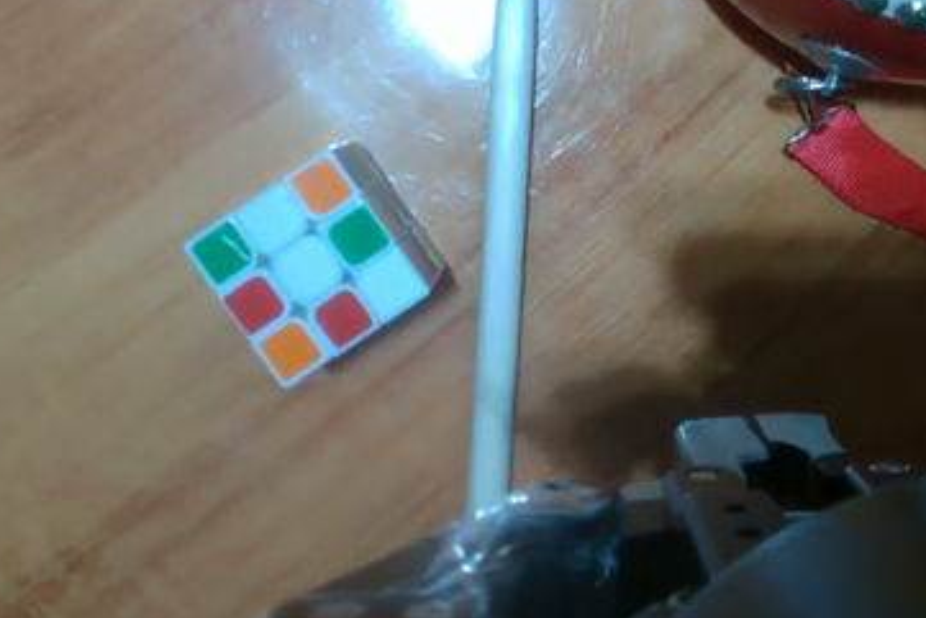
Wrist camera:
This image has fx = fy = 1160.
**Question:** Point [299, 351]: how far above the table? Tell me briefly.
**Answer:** It's 5.6cm up.

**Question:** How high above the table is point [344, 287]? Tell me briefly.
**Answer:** It's 5.5cm up.

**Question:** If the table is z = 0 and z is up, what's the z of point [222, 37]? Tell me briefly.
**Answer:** It's 0.0cm up.

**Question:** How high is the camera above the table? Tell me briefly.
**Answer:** It's 40.9cm up.

